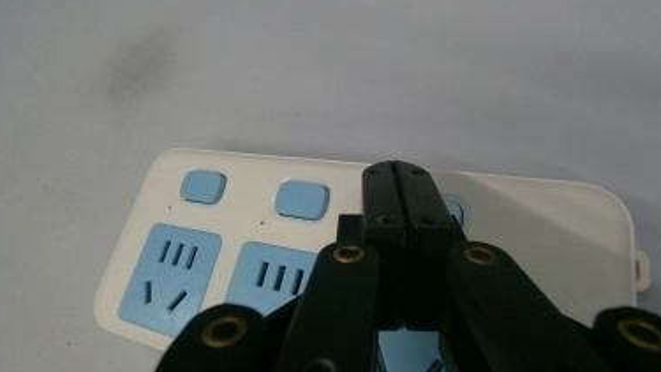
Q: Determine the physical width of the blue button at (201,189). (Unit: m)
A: Around 0.011 m across.
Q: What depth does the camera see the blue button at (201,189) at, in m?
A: I'd say 0.139 m.
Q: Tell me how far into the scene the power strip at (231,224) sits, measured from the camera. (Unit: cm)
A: Depth: 13.0 cm.
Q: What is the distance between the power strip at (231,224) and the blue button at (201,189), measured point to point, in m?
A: Around 0.020 m, point to point.
